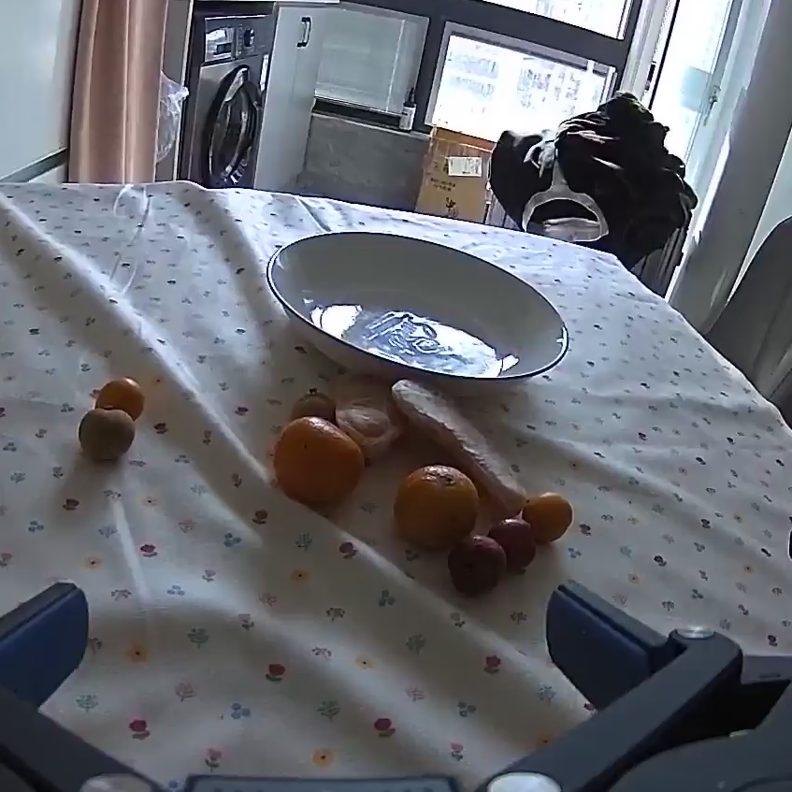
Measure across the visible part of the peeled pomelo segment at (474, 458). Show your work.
Real size ≈ 9.2 cm
Opposite edges: (398, 381), (523, 507)
Size in pixels = √((523 - 398)² + (507 - 381)²) = 177 px
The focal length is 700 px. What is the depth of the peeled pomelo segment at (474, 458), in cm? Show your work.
Depth = focal length × real size / size in pixels = 700 × 9.2 / 177 = 36.4 cm
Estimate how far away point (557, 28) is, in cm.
244.0
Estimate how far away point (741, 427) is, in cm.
47.2
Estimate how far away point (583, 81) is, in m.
2.576
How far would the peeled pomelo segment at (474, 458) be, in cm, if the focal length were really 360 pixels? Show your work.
Depth = focal length × real size / size in pixels = 360 × 9.2 / 177 = 18.7 cm
